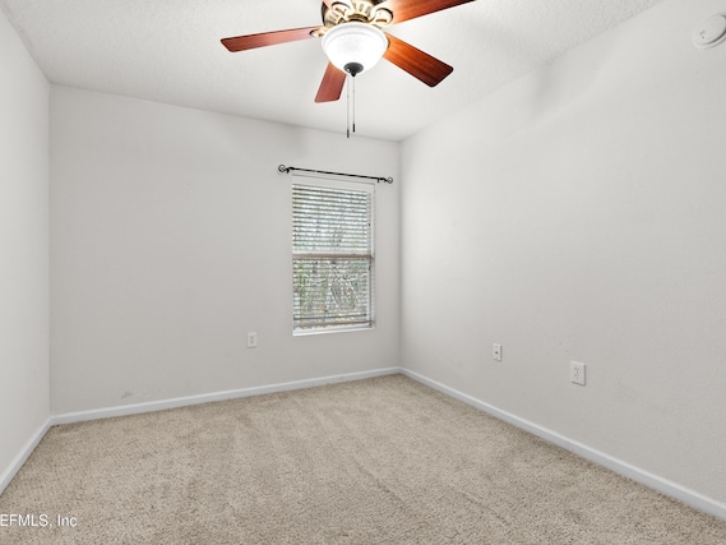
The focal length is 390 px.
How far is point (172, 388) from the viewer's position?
2.94 m

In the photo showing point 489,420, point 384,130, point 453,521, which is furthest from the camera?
point 384,130

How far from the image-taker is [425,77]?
199 centimetres

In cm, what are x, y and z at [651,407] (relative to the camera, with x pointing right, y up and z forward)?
(142, -67, 198)

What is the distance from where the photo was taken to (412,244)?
12.2ft

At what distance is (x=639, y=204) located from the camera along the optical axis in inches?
79.1

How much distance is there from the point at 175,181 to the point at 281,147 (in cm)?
93

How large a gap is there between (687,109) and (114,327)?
3605mm

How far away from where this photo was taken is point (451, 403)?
3.09 metres

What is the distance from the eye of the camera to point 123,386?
2.77 m

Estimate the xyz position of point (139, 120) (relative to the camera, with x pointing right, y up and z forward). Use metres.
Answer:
(-1.67, 1.13, 2.81)

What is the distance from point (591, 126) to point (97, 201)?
10.6 feet

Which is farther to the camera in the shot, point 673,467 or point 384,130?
point 384,130

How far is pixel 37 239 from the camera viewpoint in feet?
7.64

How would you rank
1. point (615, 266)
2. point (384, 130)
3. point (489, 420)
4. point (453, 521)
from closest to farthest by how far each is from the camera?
point (453, 521), point (615, 266), point (489, 420), point (384, 130)

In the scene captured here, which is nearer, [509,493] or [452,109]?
[509,493]

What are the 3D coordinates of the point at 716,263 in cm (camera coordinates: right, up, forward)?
(153, 4, 175)

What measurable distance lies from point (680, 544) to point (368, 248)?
287cm

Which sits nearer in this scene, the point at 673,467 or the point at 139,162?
the point at 673,467

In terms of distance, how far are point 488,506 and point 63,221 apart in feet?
10.2

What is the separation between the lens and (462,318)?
3.16 meters

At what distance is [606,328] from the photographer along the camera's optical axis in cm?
217

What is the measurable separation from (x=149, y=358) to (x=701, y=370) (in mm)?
3307
